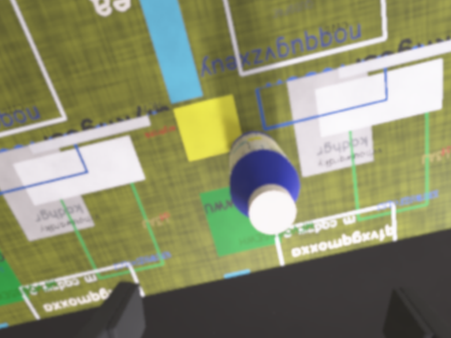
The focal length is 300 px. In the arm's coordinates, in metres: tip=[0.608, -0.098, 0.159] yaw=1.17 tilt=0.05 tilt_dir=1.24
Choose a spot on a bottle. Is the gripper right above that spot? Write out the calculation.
Bottle: pixel (260, 174)
Spot straight below the gripper: (247, 192)
Offset right in the picture ≈ 0.009 m
Offset up in the picture ≈ 0.012 m
Picture right, in the arm's axes = (cos(yaw), sin(yaw)) = (cos(1.17), sin(1.17)) = (0.390, 0.921)
Picture up, in the arm's axes = (-sin(yaw), cos(yaw)) = (-0.921, 0.390)
Move = offset right × picture right + offset up × picture up = 0.009 × (0.390, 0.921) + 0.012 × (-0.921, 0.390) = (-0.008, 0.013) m
Target = tip + move = (0.608, -0.098) + (-0.008, 0.013) = (0.600, -0.085) m
Distance to move = √((-0.008)² + 0.013²) = 0.015 m
Lined up (within 0.02 m)? 0.015 < 0.02, so yes
